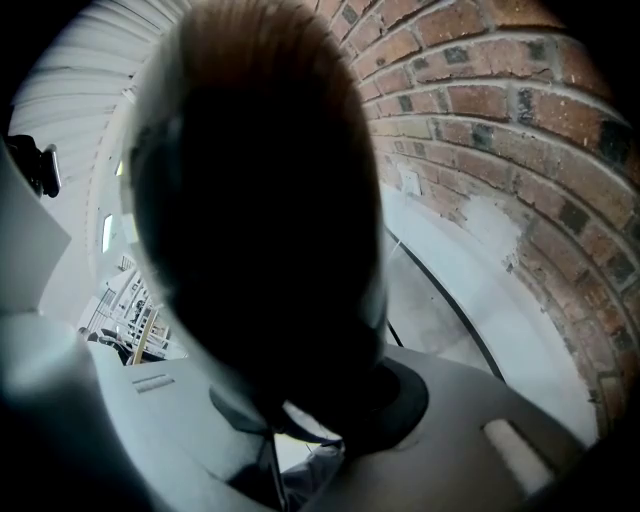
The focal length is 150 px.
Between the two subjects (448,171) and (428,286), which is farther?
(428,286)

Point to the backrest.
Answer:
(259, 200)

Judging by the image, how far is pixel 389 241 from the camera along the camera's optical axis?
2.905ft

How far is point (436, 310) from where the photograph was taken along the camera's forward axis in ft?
1.85

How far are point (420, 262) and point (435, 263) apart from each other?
5.53 inches

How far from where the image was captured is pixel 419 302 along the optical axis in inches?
24.69

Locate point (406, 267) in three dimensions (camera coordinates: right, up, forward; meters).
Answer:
(0.464, -0.035, 0.747)

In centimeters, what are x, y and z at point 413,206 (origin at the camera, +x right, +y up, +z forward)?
(35.9, 20.8, 51.0)

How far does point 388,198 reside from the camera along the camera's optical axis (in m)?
0.68

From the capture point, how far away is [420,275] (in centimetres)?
68.4

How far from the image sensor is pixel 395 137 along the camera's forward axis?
338 millimetres

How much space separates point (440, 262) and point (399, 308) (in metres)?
0.28

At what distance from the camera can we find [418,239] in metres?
0.62

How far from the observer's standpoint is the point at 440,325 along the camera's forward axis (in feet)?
1.72

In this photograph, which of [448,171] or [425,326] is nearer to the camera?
[448,171]

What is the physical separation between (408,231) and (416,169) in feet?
1.25

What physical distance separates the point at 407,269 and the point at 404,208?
32.4 cm
